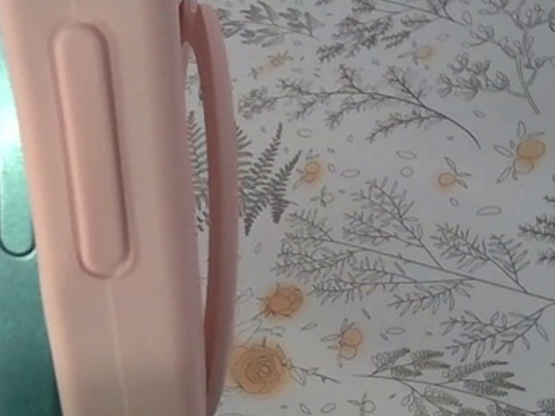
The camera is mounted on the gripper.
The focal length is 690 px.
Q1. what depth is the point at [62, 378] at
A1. About 5.1 centimetres

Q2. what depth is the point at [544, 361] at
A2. About 31.3 centimetres

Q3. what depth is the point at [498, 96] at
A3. About 38.9 centimetres

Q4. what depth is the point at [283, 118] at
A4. About 44.0 centimetres

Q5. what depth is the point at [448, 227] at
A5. About 36.2 centimetres

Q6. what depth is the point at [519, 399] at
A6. About 31.0 centimetres

